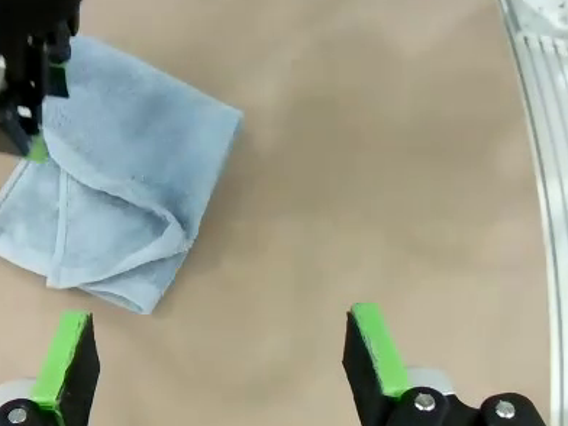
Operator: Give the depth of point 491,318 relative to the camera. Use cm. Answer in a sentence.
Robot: In this image, the depth of point 491,318 is roughly 41.6 cm.
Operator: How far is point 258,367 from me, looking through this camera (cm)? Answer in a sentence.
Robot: Point 258,367 lies at roughly 38.1 cm from the camera.
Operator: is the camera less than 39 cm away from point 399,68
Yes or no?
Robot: no
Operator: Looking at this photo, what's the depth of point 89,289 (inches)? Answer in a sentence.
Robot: The range from the camera to point 89,289 is 15.3 in.
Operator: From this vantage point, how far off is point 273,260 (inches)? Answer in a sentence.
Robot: From where the picture was taken, point 273,260 is about 16.5 in away.
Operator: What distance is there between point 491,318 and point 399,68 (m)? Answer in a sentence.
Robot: The distance from point 491,318 to point 399,68 is 0.263 m.
